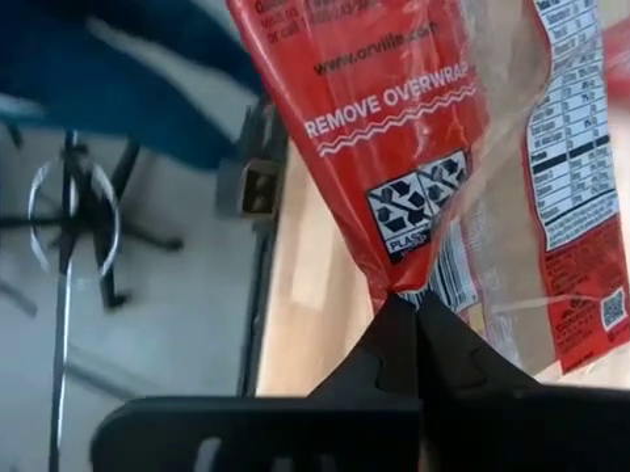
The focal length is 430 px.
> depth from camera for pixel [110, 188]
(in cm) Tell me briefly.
It's about 150.0 centimetres away.
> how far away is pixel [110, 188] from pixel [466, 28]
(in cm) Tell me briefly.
Close to 157.9 centimetres.
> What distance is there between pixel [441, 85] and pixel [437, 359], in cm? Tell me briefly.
Looks like 6.3 centimetres.
